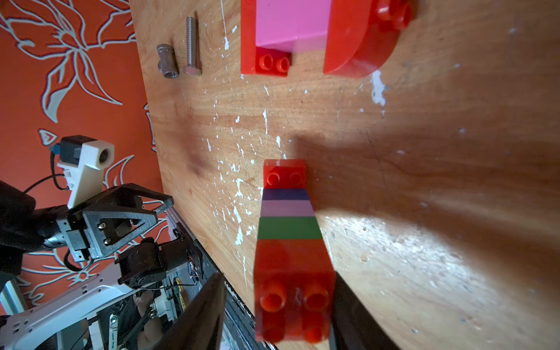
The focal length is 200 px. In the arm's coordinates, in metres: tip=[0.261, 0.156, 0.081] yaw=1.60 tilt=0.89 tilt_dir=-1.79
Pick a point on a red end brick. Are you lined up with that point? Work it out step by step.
Red end brick: pixel (290, 290)
Where the gripper would land if lowered vertically: (351, 231)
Offset right in the picture ≈ 0.015 m (measured in the arm's xy plane; from this camera angle, the point appears left of the landing spot)
Offset up in the picture ≈ 0.012 m (measured in the arm's xy plane; from this camera angle, the point appears below the landing spot)
Picture right, in the arm's axes = (cos(yaw), sin(yaw)) = (cos(1.60), sin(1.60)) = (-0.029, 1.000)
Picture up, in the arm's axes = (-sin(yaw), cos(yaw)) = (-1.000, -0.029)
Move = offset right × picture right + offset up × picture up = 0.015 × (-0.029, 1.000) + 0.012 × (-1.000, -0.029) = (-0.012, 0.015) m
Goal = tip + move = (0.261, 0.156) + (-0.012, 0.015) = (0.249, 0.171) m
Distance to move = √((-0.012)² + 0.015²) = 0.019 m
Lined up (within 0.02 m)? 0.019 < 0.02, so yes
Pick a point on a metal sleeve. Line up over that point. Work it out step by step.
Metal sleeve: pixel (167, 60)
Where the gripper would land if lowered vertically: (351, 231)
Offset right in the picture ≈ -0.350 m
Offset up in the picture ≈ 0.155 m
Picture right, in the arm's axes = (cos(yaw), sin(yaw)) = (cos(1.60), sin(1.60)) = (-0.029, 1.000)
Picture up, in the arm's axes = (-sin(yaw), cos(yaw)) = (-1.000, -0.029)
Move = offset right × picture right + offset up × picture up = -0.350 × (-0.029, 1.000) + 0.155 × (-1.000, -0.029) = (-0.145, -0.354) m
Goal = tip + move = (0.261, 0.156) + (-0.145, -0.354) = (0.116, -0.198) m
Distance to move = √((-0.145)² + (-0.354)²) = 0.383 m
Lined up already (within 0.02 m)? 0.383 ≥ 0.02, so no
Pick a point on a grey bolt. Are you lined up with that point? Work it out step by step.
Grey bolt: pixel (192, 45)
Where the gripper would land if lowered vertically: (351, 231)
Offset right in the picture ≈ -0.240 m
Offset up in the picture ≈ 0.156 m
Picture right, in the arm's axes = (cos(yaw), sin(yaw)) = (cos(1.60), sin(1.60)) = (-0.029, 1.000)
Picture up, in the arm's axes = (-sin(yaw), cos(yaw)) = (-1.000, -0.029)
Move = offset right × picture right + offset up × picture up = -0.240 × (-0.029, 1.000) + 0.156 × (-1.000, -0.029) = (-0.149, -0.245) m
Goal = tip + move = (0.261, 0.156) + (-0.149, -0.245) = (0.112, -0.089) m
Distance to move = √((-0.149)² + (-0.245)²) = 0.287 m
Lined up (within 0.02 m)? 0.287 ≥ 0.02, so no
